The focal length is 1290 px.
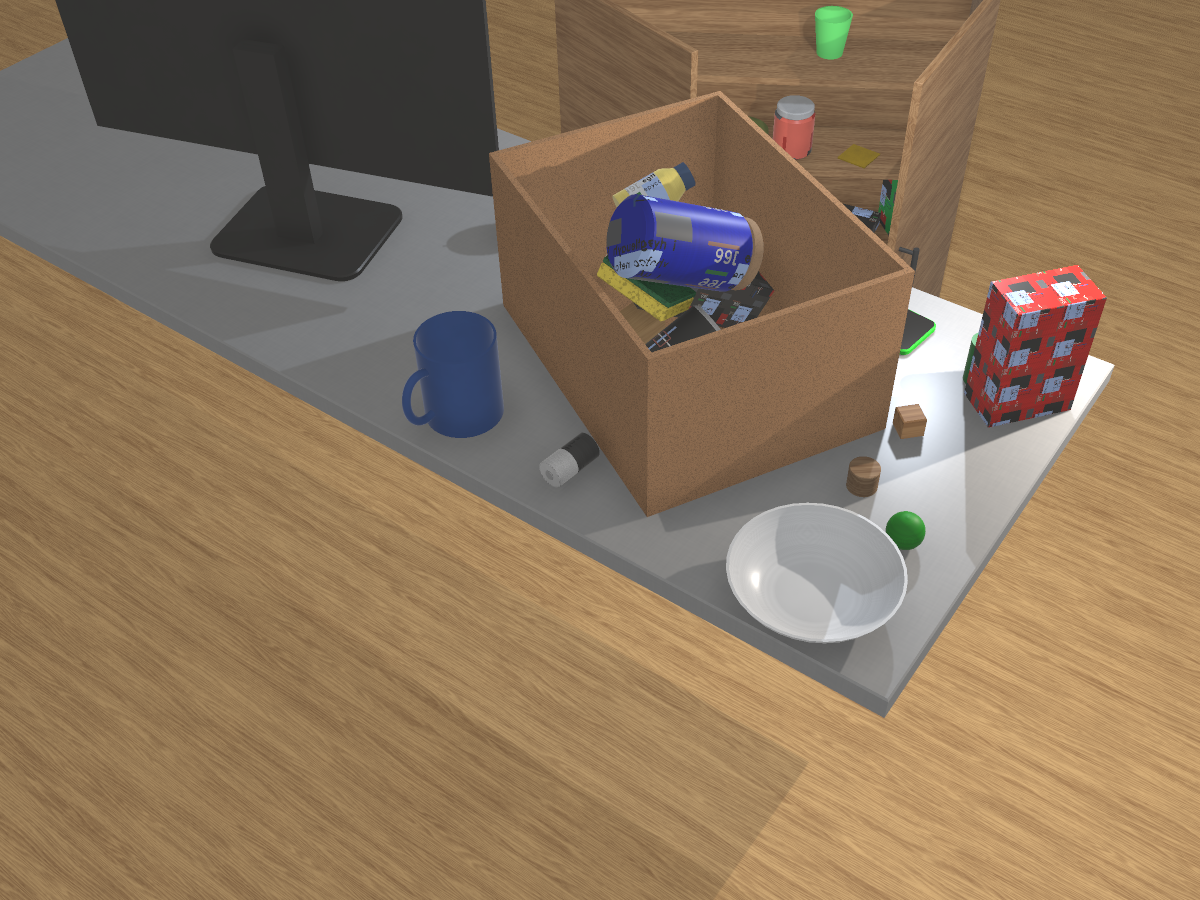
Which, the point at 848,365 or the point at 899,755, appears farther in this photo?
the point at 899,755

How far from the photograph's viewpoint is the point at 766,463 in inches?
54.96

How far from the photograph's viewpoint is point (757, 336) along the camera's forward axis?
4.121ft

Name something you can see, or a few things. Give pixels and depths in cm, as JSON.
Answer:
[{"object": "jar", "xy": [683, 244], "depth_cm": 132.5}, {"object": "box", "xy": [1033, 345], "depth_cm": 137.3}]

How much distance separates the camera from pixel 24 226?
176.9cm

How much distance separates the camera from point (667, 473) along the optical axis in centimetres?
133.2

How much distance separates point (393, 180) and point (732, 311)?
0.582 meters

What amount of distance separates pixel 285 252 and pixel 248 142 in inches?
5.74

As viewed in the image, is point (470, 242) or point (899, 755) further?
point (899, 755)

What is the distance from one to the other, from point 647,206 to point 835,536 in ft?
1.268

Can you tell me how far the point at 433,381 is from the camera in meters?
1.404

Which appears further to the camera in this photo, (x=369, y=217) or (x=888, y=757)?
(x=888, y=757)

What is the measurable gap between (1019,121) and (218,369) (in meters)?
2.162

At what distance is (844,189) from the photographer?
278.3 centimetres

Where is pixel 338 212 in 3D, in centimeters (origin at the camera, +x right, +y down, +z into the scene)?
(-35.6, -32.3, 175.9)

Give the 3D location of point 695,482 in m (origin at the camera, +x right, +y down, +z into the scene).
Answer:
(0.101, 0.034, 1.363)

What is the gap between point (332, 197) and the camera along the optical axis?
178.5 centimetres

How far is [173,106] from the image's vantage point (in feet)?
5.447
